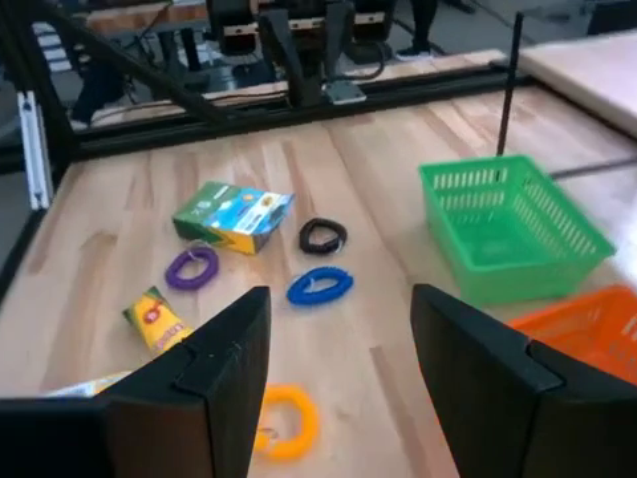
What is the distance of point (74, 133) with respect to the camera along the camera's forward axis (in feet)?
1.98

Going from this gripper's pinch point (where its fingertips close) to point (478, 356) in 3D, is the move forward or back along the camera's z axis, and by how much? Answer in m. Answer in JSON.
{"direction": "back", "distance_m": 0.035}

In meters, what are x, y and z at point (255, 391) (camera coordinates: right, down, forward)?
(-0.013, 0.030, 0.086)

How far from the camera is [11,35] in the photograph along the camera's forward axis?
496 millimetres

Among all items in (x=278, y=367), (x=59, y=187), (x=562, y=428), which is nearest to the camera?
(x=562, y=428)

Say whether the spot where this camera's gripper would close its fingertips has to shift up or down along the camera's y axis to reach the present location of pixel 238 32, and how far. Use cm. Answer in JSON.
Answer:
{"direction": "up", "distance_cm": 23.3}

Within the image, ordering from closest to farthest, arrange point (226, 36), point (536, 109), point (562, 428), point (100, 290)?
point (562, 428) → point (100, 290) → point (226, 36) → point (536, 109)

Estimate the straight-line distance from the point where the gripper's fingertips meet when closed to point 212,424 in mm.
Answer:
54

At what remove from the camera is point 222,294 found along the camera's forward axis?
1.293 feet

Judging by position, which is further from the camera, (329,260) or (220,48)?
(220,48)

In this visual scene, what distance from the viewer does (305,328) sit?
0.36m

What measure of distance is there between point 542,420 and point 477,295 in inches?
11.96

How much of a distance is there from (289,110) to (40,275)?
1.297 ft

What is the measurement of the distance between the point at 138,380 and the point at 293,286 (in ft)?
1.06

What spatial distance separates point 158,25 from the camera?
145.0 centimetres

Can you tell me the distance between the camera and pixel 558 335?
29.1 cm

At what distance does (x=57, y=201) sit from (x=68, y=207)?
2.7cm

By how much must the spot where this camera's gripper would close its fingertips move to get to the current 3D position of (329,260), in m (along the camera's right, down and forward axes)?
(0.002, 0.003, 0.308)

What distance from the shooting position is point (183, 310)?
0.38 m

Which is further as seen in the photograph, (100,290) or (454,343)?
(100,290)

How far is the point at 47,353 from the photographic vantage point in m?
0.35

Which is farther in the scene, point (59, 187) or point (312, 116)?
point (312, 116)

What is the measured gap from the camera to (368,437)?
11.23 inches

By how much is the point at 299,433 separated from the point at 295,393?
0.03m

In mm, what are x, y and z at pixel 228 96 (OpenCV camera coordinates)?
(-155, -245, 739)

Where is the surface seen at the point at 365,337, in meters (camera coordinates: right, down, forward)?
(0.037, 0.079, 0.346)

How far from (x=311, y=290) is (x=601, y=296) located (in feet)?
0.72
